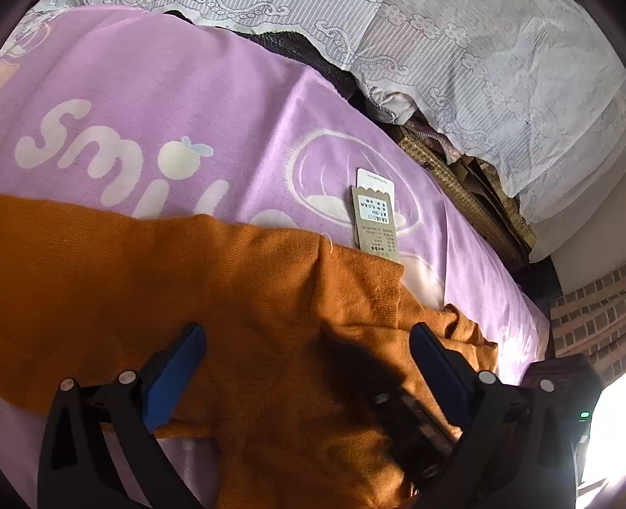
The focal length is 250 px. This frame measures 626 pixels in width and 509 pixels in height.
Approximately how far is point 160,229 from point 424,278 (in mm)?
243

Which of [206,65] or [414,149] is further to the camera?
[414,149]

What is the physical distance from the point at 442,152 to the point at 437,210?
24.3 cm

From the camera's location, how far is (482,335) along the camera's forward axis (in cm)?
26.1

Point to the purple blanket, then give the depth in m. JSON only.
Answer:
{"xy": [197, 113], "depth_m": 0.161}

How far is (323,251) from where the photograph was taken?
0.173 metres

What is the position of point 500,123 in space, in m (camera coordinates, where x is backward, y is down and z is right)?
(-0.322, -0.250, 0.359)

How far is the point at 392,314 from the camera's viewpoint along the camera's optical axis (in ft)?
0.616

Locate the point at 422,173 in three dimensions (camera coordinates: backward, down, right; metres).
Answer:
(-0.313, -0.113, 0.155)

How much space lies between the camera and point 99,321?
0.271ft

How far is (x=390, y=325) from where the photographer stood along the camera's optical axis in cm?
18.5

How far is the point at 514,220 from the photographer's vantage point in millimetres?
519

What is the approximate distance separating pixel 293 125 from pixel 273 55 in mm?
171

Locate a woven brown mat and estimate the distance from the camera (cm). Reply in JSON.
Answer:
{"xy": [463, 193], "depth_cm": 48.0}

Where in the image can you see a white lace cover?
(492, 72)

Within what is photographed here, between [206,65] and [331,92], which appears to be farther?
[331,92]

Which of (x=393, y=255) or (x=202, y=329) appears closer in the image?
(x=202, y=329)

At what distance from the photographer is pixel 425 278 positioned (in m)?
0.247

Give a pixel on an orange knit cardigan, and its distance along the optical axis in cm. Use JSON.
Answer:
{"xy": [237, 298], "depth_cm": 13.2}

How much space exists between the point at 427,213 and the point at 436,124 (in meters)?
0.231

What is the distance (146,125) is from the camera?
13.1 centimetres
